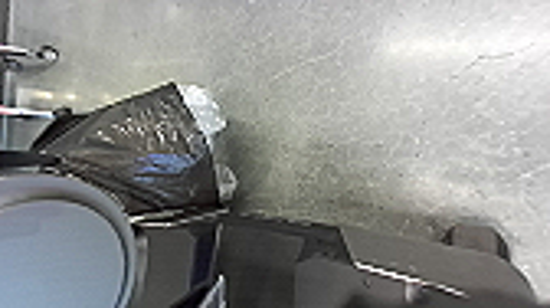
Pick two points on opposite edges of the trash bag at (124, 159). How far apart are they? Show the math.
Real span ≈ 20.5 cm
Endpoints: (110, 107), (139, 211)
Apparent span = √((139 - 110)² + (211 - 107)²) = 108 px
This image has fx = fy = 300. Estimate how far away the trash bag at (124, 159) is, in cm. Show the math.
Distance from the camera = focal length · real span / apparent span = 300 · 20.5 / 108 = 56.9 cm
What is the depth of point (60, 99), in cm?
139.0
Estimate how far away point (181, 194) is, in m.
0.570
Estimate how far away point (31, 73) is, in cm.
160.4
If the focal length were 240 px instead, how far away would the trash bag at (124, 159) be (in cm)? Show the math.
Distance from the camera = focal length · real span / apparent span = 240 · 20.5 / 108 = 45.6 cm
